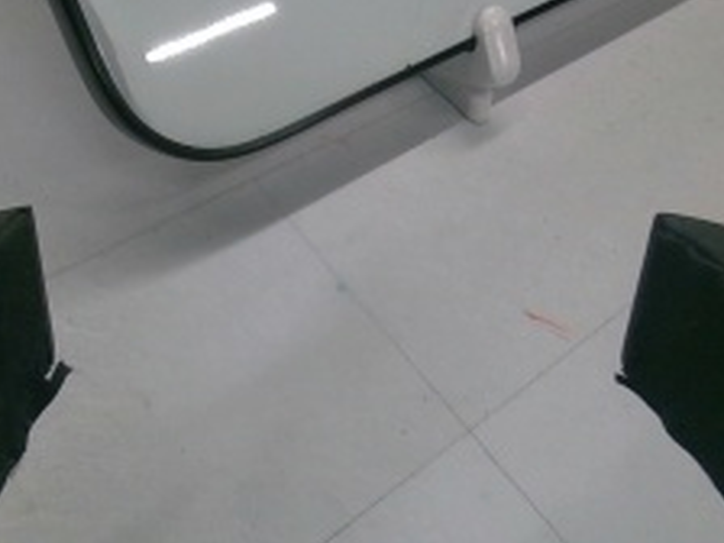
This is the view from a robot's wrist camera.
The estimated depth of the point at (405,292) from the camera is 19.4 cm.
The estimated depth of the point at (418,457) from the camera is 16.8 cm.
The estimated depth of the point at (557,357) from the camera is 19.3 cm.
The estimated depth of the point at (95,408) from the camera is 15.7 cm.
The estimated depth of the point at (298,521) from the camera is 15.3 cm.
